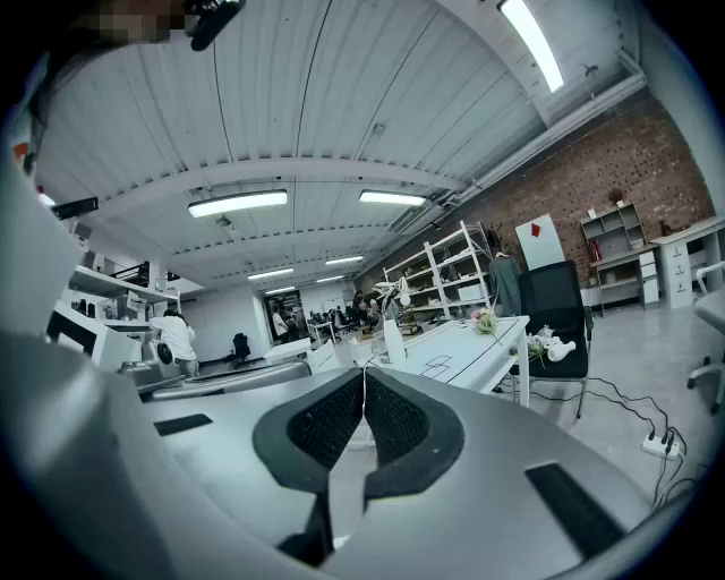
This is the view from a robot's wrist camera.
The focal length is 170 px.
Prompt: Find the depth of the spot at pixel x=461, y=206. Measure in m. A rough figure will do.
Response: 3.0 meters

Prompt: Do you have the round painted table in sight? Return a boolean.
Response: False

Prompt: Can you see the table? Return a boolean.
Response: True

